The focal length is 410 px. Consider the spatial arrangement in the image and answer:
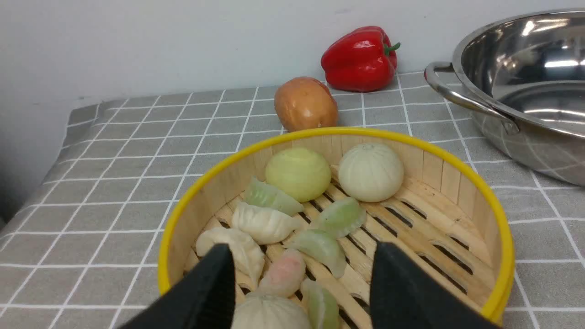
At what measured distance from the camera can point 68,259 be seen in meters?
0.333

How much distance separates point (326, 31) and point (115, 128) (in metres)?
0.287

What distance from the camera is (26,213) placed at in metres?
0.387

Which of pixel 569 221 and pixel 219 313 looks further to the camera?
pixel 569 221

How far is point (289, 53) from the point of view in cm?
54.4

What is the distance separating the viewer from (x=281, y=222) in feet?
1.003

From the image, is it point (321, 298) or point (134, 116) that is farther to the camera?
point (134, 116)

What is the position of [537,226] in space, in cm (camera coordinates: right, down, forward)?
(17.8, 4.2, 30.4)

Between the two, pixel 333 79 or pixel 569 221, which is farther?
pixel 333 79

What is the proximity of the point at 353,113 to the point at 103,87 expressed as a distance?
358mm

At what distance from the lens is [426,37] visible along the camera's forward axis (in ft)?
1.737

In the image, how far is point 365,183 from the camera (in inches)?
12.39

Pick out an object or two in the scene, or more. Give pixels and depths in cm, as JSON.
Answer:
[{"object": "steamer", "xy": [461, 183], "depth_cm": 30.0}]

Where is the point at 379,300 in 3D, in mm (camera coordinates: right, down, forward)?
(22, 34, 107)

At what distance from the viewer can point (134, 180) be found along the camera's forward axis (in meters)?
0.410

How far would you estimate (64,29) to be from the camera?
53.3 cm

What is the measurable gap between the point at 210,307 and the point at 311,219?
0.239 m

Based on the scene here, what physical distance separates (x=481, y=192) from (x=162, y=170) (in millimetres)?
295
